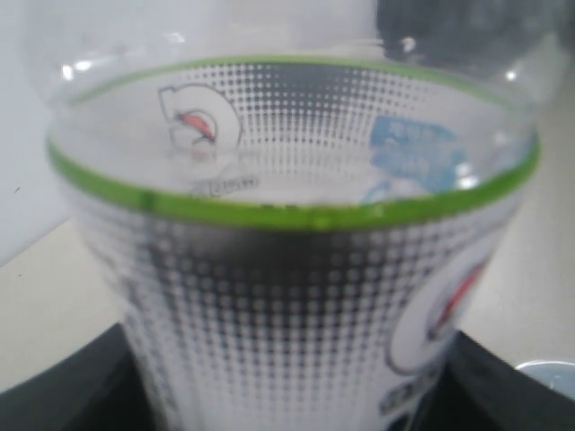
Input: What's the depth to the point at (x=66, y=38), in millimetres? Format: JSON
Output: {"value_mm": 364}
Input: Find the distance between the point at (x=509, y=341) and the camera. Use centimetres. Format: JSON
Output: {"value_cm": 19.2}
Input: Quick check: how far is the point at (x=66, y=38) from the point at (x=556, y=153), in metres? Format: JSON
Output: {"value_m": 0.385}
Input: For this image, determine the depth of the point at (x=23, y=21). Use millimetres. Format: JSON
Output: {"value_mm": 330}
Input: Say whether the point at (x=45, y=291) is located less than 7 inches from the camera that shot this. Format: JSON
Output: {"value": false}
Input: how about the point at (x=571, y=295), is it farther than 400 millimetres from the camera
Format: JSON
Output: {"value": false}
